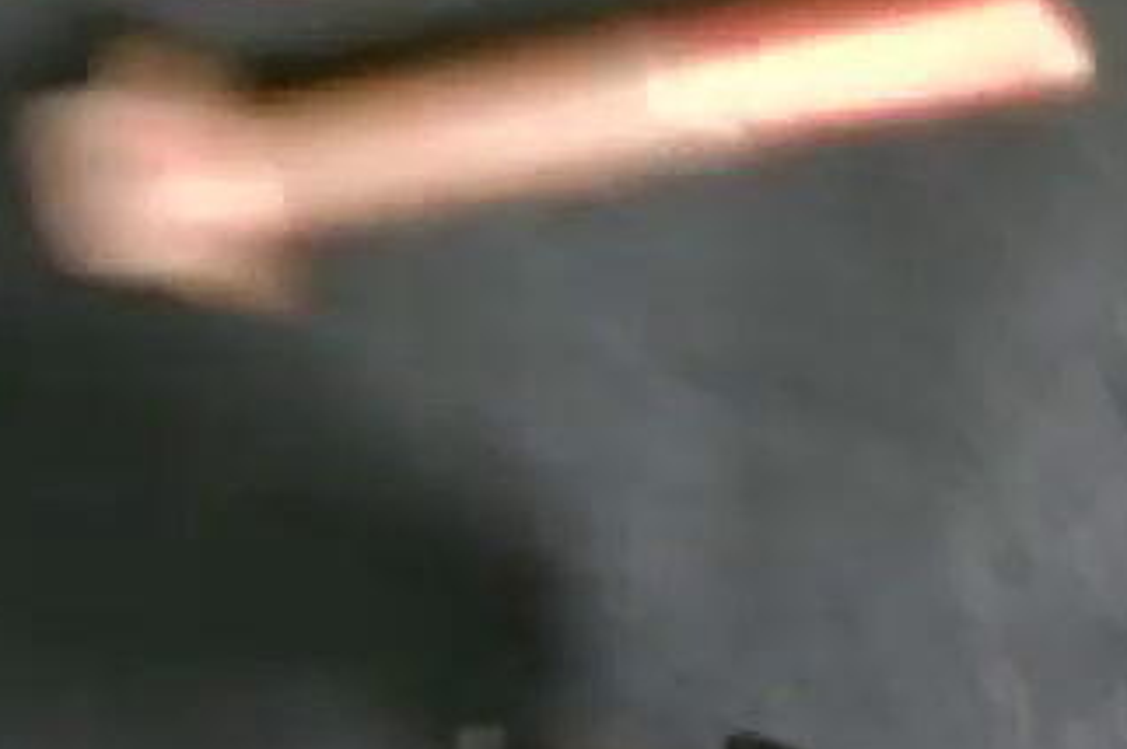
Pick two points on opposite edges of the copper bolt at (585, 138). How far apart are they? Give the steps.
True size ~ 7.5 cm
Endpoints: (33, 194), (1074, 90)
Apparent size = sqrt((1074 - 33)**2 + (194 - 90)**2) = 1046 px
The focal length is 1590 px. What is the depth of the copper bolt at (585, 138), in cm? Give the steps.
Depth = focal length * true size / apparent size = 1590 * 7.5 / 1046 = 11.4 cm
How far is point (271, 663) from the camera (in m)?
0.13
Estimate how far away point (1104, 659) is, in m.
0.12
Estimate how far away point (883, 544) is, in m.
0.12
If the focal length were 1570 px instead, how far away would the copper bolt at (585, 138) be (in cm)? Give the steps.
Depth = focal length * true size / apparent size = 1570 * 7.5 / 1046 = 11.3 cm
